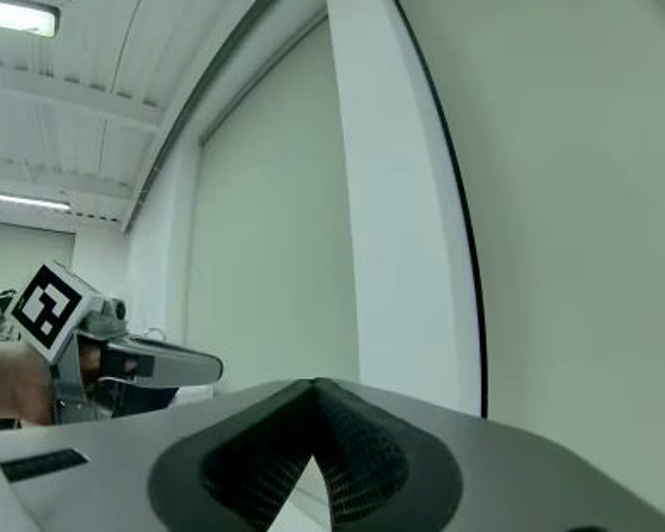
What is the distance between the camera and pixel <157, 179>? 267.6 cm
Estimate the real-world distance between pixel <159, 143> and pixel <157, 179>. 66.1 cm
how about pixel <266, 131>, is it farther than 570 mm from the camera yes
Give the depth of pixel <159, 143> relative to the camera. 216.9 cm
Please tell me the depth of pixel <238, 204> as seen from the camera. 137.3 cm
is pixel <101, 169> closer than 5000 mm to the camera yes
